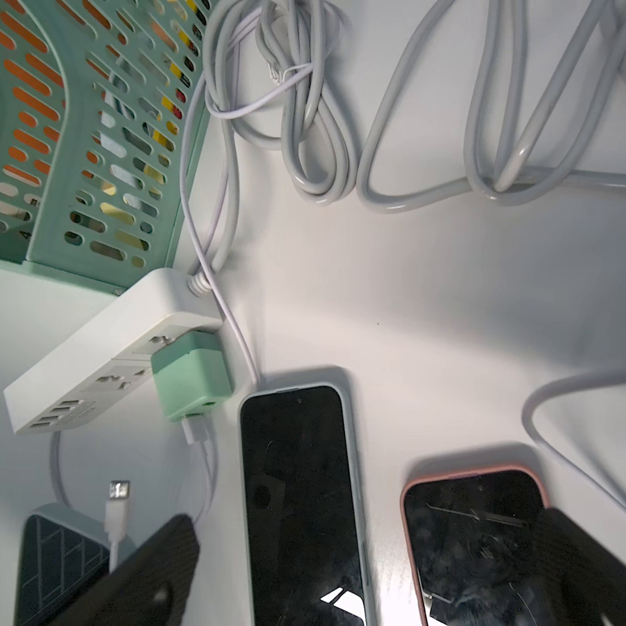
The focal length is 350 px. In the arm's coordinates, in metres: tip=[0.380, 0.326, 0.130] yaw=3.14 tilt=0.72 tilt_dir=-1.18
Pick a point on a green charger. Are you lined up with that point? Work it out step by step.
Green charger: pixel (187, 363)
Where the gripper would land, going straight down: (418, 456)
Gap right in the picture ≈ -0.139 m
Gap up in the picture ≈ 0.048 m
Picture right, in the arm's axes = (cos(yaw), sin(yaw)) = (cos(3.14), sin(3.14)) = (-1.000, 0.002)
Picture up, in the arm's axes = (-sin(yaw), cos(yaw)) = (-0.002, -1.000)
Move = gap right × picture right + gap up × picture up = -0.139 × (-1.000, 0.002) + 0.048 × (-0.002, -1.000) = (0.139, -0.048) m
Target = tip + move = (0.380, 0.326) + (0.139, -0.048) = (0.519, 0.278) m
Distance to move = √(0.139² + (-0.048)²) = 0.147 m
Lined up (within 0.02 m)? 0.147 ≥ 0.02, so no
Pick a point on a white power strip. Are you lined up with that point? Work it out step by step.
White power strip: pixel (96, 366)
Where the gripper would land, going straight down: (418, 456)
Gap right in the picture ≈ -0.195 m
Gap up in the picture ≈ 0.047 m
Picture right, in the arm's axes = (cos(yaw), sin(yaw)) = (cos(3.14), sin(3.14)) = (-1.000, 0.002)
Picture up, in the arm's axes = (-sin(yaw), cos(yaw)) = (-0.002, -1.000)
Move = gap right × picture right + gap up × picture up = -0.195 × (-1.000, 0.002) + 0.047 × (-0.002, -1.000) = (0.195, -0.047) m
Target = tip + move = (0.380, 0.326) + (0.195, -0.047) = (0.575, 0.279) m
Distance to move = √(0.195² + (-0.047)²) = 0.201 m
Lined up (within 0.02 m)? 0.201 ≥ 0.02, so no
